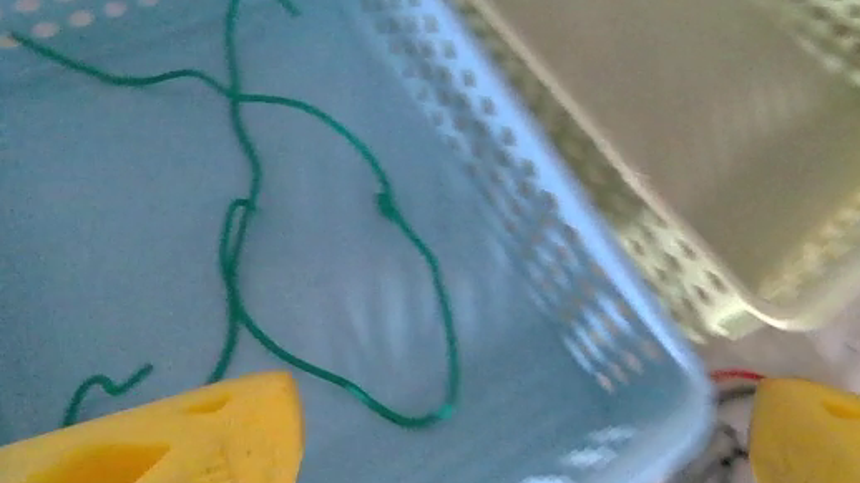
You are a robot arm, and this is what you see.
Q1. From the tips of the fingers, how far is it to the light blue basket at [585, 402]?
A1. 18.0 centimetres

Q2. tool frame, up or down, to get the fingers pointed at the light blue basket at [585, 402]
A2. down

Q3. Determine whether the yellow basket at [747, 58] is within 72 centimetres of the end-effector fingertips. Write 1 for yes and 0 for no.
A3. 1

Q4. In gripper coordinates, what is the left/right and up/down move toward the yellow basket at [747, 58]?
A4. 12.6 centimetres right, then 3.3 centimetres down

